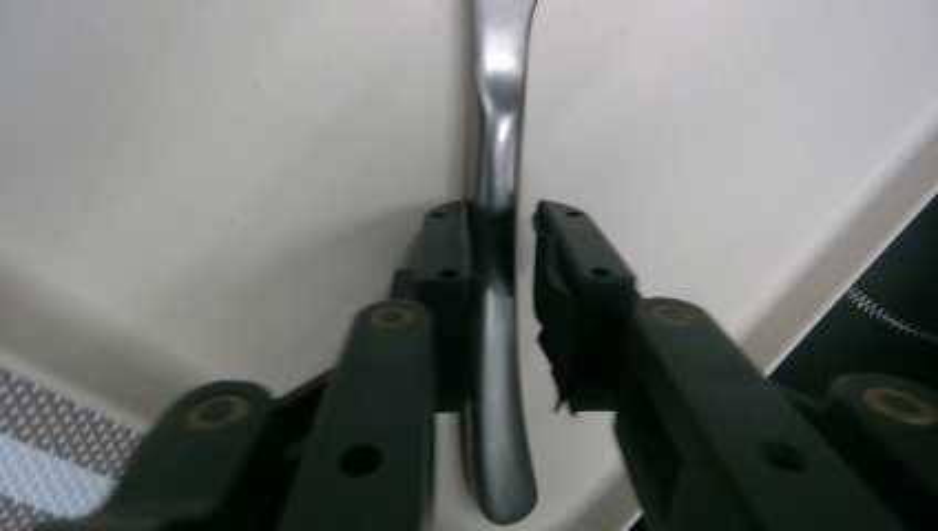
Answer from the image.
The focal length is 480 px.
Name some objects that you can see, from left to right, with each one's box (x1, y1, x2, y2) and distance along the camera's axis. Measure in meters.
1. gray striped cloth: [0, 369, 139, 531], 0.095 m
2. silver metal utensil: [469, 0, 538, 524], 0.119 m
3. black fabric: [770, 197, 938, 398], 0.188 m

